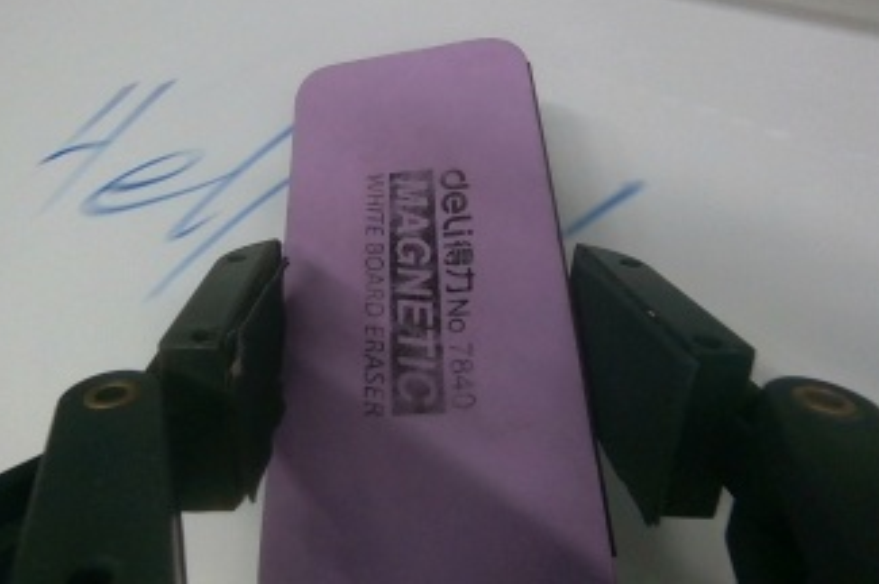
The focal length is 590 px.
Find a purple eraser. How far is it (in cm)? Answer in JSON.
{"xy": [434, 488], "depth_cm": 7.7}
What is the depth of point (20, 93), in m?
0.198
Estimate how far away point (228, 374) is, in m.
0.069
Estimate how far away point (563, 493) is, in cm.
7.4
